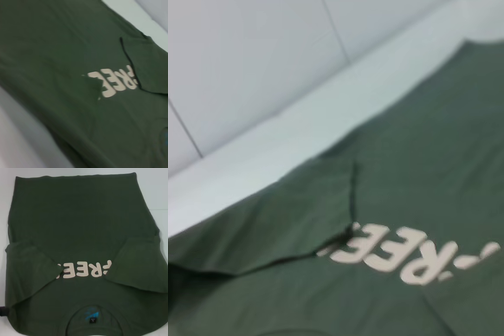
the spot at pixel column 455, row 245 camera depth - 414 mm
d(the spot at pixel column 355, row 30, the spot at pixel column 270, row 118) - 298 mm
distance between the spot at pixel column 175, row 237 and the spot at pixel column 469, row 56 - 549 mm
